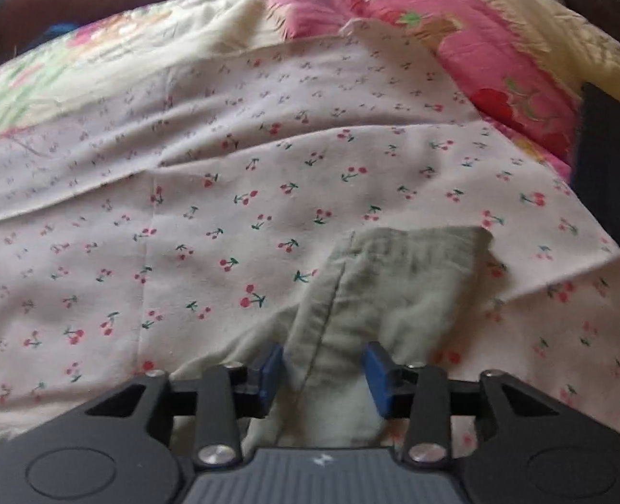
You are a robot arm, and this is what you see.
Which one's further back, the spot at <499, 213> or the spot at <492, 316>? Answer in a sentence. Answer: Out of the spot at <499, 213> and the spot at <492, 316>, the one further from the camera is the spot at <499, 213>.
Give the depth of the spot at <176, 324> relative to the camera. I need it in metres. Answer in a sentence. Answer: Looking through the camera, the spot at <176, 324> is about 0.17 metres away.
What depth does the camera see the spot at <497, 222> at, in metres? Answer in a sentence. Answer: From the lens, the spot at <497, 222> is about 0.19 metres away.
